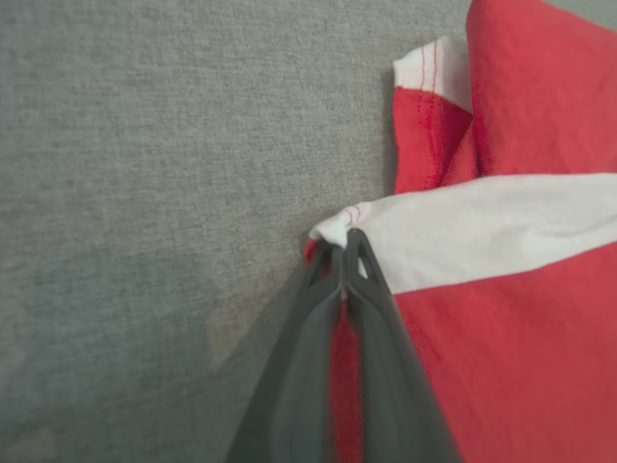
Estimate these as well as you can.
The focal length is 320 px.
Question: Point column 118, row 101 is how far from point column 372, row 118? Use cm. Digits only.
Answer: 8

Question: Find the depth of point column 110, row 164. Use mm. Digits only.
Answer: 86

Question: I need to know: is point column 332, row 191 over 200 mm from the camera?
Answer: No

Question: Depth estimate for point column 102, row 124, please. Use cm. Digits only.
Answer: 9

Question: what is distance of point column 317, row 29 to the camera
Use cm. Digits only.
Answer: 12

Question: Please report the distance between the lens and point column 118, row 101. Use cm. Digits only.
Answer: 9

